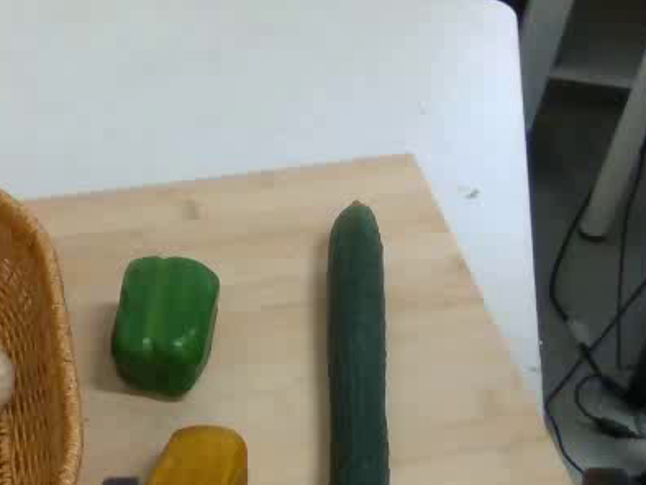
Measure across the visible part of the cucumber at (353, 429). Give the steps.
Actual size ≈ 3.5 cm
Endpoints: (330, 429), (387, 429)
Apparent size = 387 − 330 = 57 px
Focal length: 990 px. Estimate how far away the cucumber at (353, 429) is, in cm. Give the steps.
Distance = focal length × actual size / apparent size = 990 × 3.5 / 57 = 60.8 cm
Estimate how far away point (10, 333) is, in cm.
66.8
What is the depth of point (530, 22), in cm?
149.1
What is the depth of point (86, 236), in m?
0.740
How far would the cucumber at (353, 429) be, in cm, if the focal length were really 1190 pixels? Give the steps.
Distance = focal length × actual size / apparent size = 1190 × 3.5 / 57 = 73.1 cm
